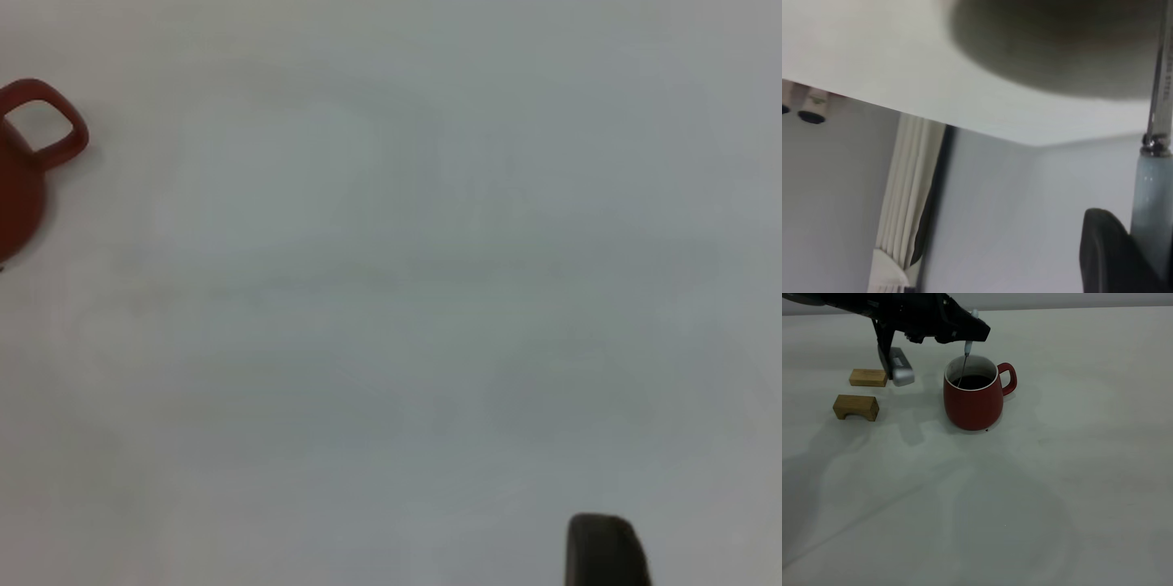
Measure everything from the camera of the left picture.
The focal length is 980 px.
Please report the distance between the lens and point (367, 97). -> Estimated at 24.8 in.
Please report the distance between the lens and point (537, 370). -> Estimated at 20.8 in.
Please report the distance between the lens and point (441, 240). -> Estimated at 22.6 in.
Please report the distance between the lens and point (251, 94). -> Estimated at 25.1 in.
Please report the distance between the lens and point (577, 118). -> Estimated at 24.1 in.
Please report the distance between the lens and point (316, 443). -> Estimated at 20.2 in.
